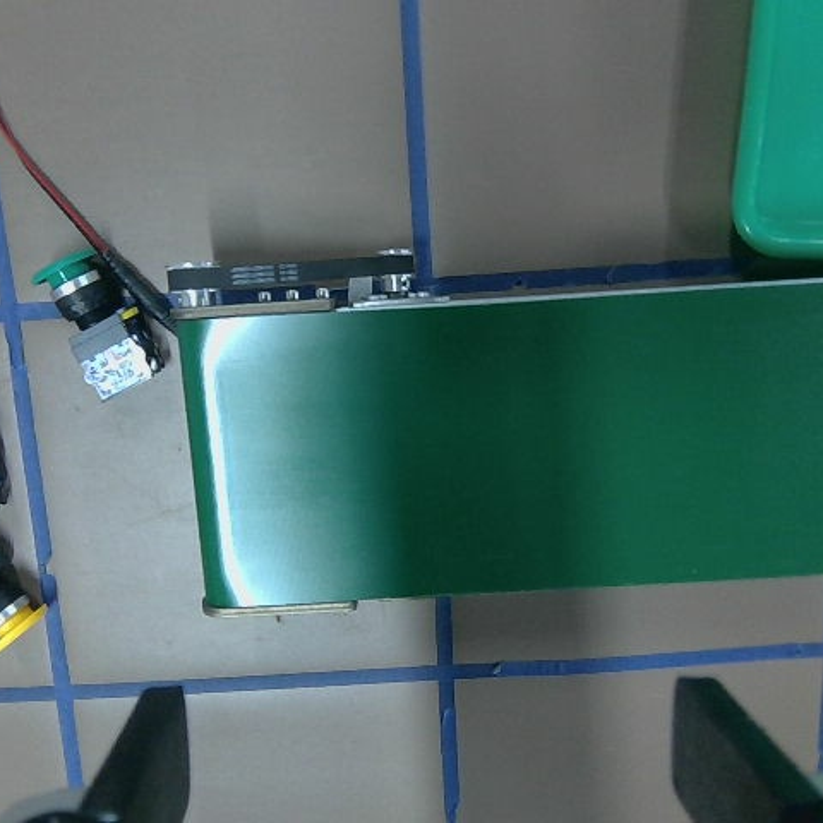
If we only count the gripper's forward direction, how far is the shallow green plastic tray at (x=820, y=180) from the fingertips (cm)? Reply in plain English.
Along where the gripper points, the separation between its tips and the shallow green plastic tray at (x=820, y=180) is 29.9 cm.
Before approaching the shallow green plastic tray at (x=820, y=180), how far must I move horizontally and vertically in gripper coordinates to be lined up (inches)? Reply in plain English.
The sideways and vertical offset from the gripper's axis to the shallow green plastic tray at (x=820, y=180) is 9.4 in to the right and 6.1 in up.
